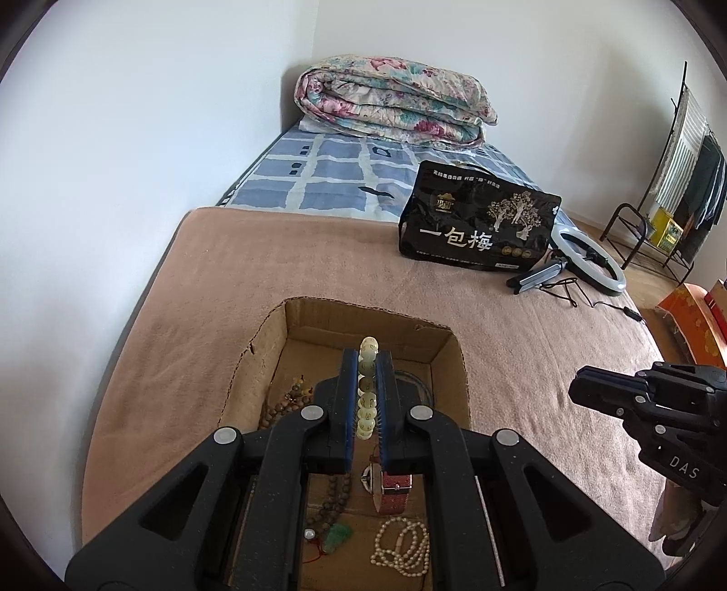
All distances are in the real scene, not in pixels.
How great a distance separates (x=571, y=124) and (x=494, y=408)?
1862 mm

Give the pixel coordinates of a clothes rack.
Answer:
(682, 181)

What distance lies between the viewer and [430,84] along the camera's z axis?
748mm

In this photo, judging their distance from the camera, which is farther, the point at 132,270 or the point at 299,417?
the point at 132,270

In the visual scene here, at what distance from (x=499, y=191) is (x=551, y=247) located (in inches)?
12.63

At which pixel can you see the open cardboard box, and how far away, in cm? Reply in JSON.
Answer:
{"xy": [448, 359], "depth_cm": 24.7}

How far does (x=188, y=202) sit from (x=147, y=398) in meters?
0.32

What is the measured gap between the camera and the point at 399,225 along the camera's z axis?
0.43 m

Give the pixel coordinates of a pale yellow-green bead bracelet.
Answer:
(367, 391)

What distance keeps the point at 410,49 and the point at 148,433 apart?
159.7 cm

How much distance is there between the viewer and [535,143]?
4.295 ft

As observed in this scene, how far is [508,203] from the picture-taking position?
0.35 meters

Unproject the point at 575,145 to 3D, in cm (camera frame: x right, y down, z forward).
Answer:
(136.7, -91.8, 126.3)

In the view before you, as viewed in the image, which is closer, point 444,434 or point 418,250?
point 444,434

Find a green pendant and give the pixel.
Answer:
[337,537]

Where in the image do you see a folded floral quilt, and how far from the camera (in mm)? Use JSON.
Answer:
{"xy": [391, 99], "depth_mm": 815}

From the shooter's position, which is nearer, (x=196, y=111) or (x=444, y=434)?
(x=444, y=434)

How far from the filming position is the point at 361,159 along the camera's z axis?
72.2 cm

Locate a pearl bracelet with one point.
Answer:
[402,548]

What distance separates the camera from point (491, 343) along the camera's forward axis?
0.32 meters

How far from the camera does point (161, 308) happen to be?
0.899 ft

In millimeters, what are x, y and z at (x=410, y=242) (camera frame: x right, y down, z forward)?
(67, -63, 398)

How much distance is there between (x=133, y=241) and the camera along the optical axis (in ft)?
0.85
